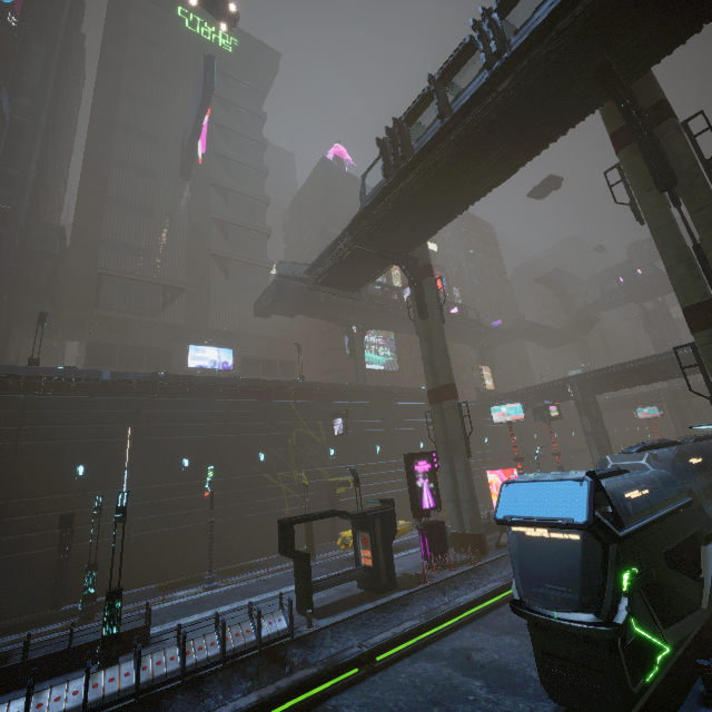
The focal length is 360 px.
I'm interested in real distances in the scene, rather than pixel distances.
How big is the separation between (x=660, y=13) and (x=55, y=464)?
1424 inches

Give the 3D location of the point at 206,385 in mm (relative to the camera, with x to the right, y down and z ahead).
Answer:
(-11959, 2356, 28453)

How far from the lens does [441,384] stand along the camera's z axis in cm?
2384

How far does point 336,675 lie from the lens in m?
11.6

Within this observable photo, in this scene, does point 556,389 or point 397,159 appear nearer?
point 397,159

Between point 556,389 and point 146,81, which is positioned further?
point 146,81

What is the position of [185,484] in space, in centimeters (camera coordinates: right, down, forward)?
(-1201, 904, 2505)

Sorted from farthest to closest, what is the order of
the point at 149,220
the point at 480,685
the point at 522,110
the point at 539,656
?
1. the point at 149,220
2. the point at 522,110
3. the point at 480,685
4. the point at 539,656

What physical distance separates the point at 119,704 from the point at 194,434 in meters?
17.8

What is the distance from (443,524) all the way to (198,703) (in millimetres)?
13474

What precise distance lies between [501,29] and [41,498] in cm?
3378

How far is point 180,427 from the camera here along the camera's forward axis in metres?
26.0

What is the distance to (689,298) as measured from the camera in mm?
14000

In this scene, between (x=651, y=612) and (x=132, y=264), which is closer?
(x=651, y=612)

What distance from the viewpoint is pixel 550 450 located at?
54.1 metres

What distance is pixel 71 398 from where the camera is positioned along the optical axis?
2288cm

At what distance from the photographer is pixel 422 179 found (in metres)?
19.5

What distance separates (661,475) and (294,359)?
42.5m

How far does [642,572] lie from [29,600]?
28.1 meters

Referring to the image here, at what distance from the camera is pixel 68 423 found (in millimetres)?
22438

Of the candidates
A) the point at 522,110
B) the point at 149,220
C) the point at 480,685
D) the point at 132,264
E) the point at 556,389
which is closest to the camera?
the point at 480,685

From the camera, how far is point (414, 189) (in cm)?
2034

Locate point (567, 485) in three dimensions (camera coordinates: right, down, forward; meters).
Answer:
(5.49, 3.36, 9.22)
